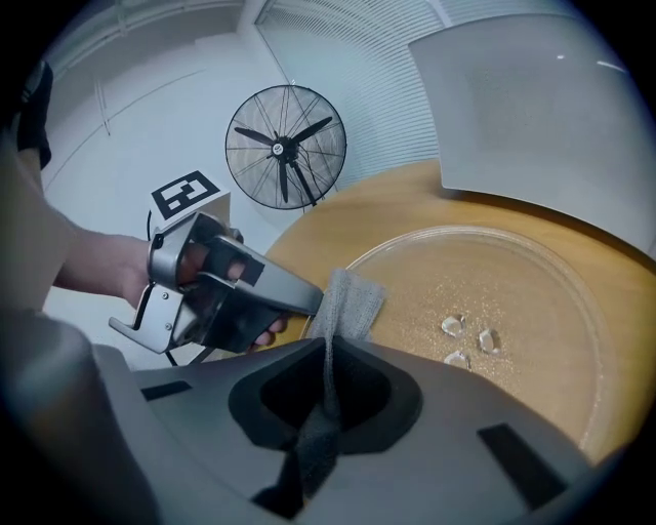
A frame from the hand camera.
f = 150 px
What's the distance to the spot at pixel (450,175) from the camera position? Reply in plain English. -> From the lens, the spot at pixel (450,175) is about 19.3 cm away.
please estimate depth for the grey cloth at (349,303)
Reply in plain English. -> The grey cloth at (349,303) has a depth from the camera of 12.5 cm.
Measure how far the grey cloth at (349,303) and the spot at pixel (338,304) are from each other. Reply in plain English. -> The direct distance between the grey cloth at (349,303) and the spot at pixel (338,304) works out to 1.0 cm.
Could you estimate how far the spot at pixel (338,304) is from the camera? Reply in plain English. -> The estimated depth of the spot at pixel (338,304) from the camera is 12.0 cm.
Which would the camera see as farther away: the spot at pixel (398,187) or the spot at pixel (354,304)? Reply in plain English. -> Of the spot at pixel (398,187) and the spot at pixel (354,304), the more distant from the viewpoint is the spot at pixel (398,187).
